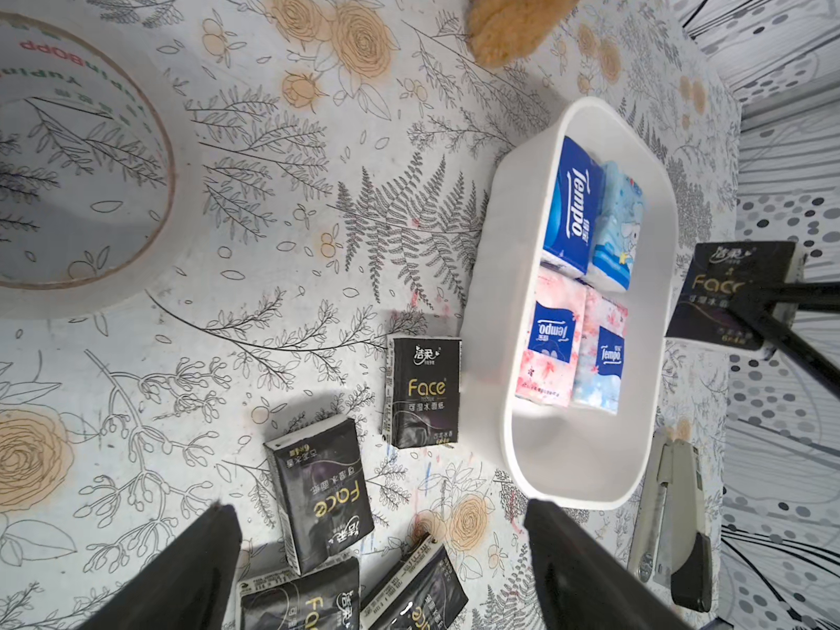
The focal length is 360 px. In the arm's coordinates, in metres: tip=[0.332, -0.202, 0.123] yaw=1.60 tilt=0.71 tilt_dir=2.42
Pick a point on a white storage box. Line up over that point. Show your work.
White storage box: at (574, 453)
Spot straight below the gripper: (270, 422)
Gap right in the picture ~ 0.244 m
Gap up in the picture ~ -0.052 m
Picture right, in the arm's axes = (cos(yaw), sin(yaw)) = (cos(1.60), sin(1.60)) = (-0.029, 1.000)
Picture up, in the arm's axes = (-sin(yaw), cos(yaw)) = (-1.000, -0.029)
Move = gap right * picture right + gap up * picture up = 0.244 * (-0.029, 1.000) + (-0.052) * (-1.000, -0.029) = (0.045, 0.246) m
New position = tip + move = (0.332, -0.202) + (0.045, 0.246) = (0.377, 0.044) m
Length of the move = sqrt(0.045**2 + 0.246**2) = 0.250 m
Already lined up (within 0.02 m)? 0.250 >= 0.02, so no
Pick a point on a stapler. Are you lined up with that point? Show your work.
Stapler: at (671, 545)
Spot straight below the gripper: (270, 422)
Gap right in the picture ~ 0.387 m
Gap up in the picture ~ -0.158 m
Picture right, in the arm's axes = (cos(yaw), sin(yaw)) = (cos(1.60), sin(1.60)) = (-0.029, 1.000)
Picture up, in the arm's axes = (-sin(yaw), cos(yaw)) = (-1.000, -0.029)
Move = gap right * picture right + gap up * picture up = 0.387 * (-0.029, 1.000) + (-0.158) * (-1.000, -0.029) = (0.147, 0.392) m
New position = tip + move = (0.332, -0.202) + (0.147, 0.392) = (0.479, 0.190) m
Length of the move = sqrt(0.147**2 + 0.392**2) = 0.419 m
Lined up (within 0.02 m)? 0.419 >= 0.02, so no
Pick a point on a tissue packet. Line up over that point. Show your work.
Tissue packet: at (549, 361)
Spot straight below the gripper: (270, 422)
Gap right in the picture ~ 0.147 m
Gap up in the picture ~ 0.028 m
Picture right, in the arm's axes = (cos(yaw), sin(yaw)) = (cos(1.60), sin(1.60)) = (-0.029, 1.000)
Picture up, in the arm's axes = (-sin(yaw), cos(yaw)) = (-1.000, -0.029)
Move = gap right * picture right + gap up * picture up = 0.147 * (-0.029, 1.000) + 0.028 * (-1.000, -0.029) = (-0.032, 0.146) m
New position = tip + move = (0.332, -0.202) + (-0.032, 0.146) = (0.300, -0.056) m
Length of the move = sqrt((-0.032)**2 + 0.146**2) = 0.149 m
Already lined up (within 0.02 m)? 0.149 >= 0.02, so no
